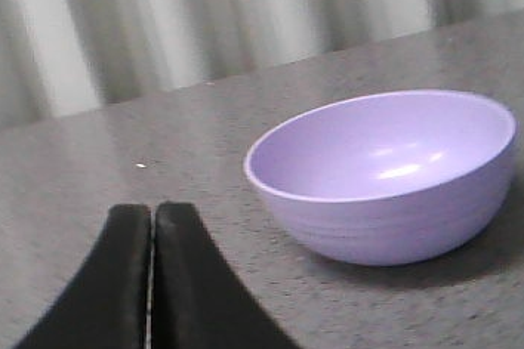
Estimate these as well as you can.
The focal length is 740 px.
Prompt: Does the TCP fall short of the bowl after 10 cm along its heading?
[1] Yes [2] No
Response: [1] Yes

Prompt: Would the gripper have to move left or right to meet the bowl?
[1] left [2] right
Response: [2] right

